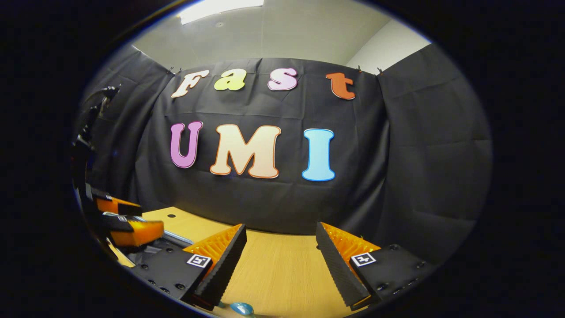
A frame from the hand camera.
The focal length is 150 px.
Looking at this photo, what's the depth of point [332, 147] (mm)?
749
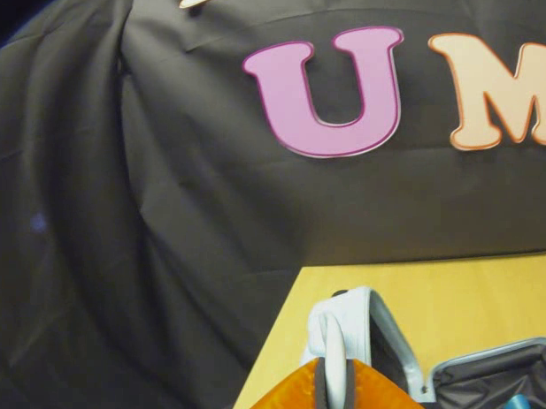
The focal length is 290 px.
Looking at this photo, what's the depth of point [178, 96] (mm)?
629
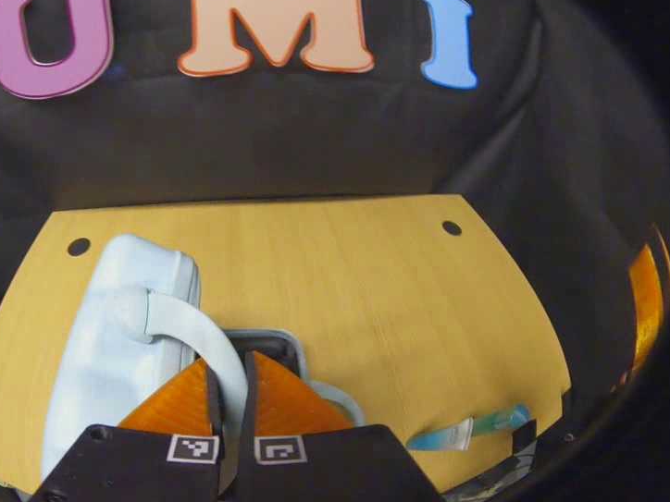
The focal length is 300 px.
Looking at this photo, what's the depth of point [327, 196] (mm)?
660
